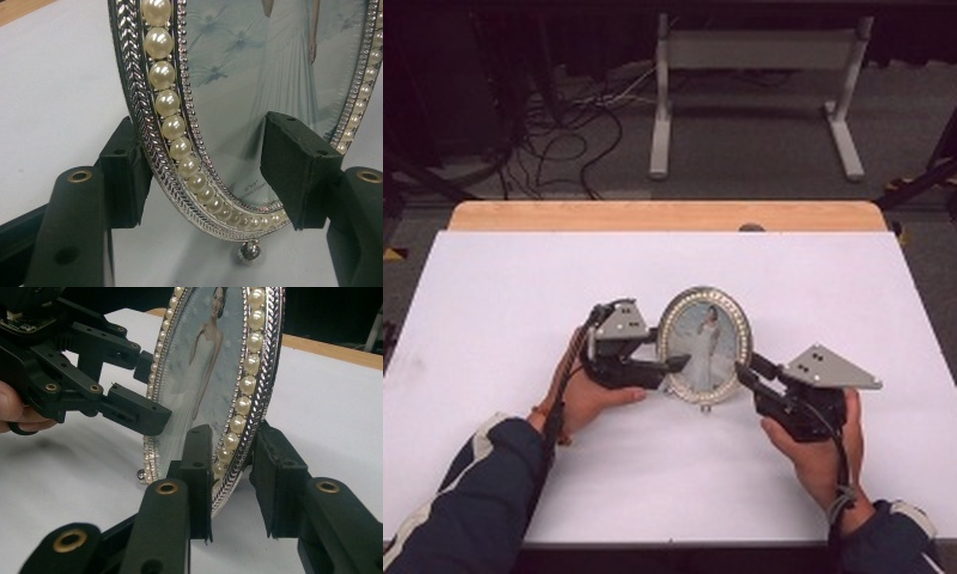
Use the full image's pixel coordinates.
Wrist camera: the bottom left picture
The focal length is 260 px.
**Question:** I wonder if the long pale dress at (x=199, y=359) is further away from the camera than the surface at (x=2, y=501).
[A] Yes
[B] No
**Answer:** B

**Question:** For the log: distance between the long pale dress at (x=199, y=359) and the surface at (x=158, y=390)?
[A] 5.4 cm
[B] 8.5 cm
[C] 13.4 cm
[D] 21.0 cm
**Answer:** A

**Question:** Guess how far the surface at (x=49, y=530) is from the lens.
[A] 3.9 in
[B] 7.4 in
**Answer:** B

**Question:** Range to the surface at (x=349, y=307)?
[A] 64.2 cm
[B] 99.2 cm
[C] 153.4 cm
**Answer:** C

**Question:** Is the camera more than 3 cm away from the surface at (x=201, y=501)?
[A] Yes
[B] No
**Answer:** A

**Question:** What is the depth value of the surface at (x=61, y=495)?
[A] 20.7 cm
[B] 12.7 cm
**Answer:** A

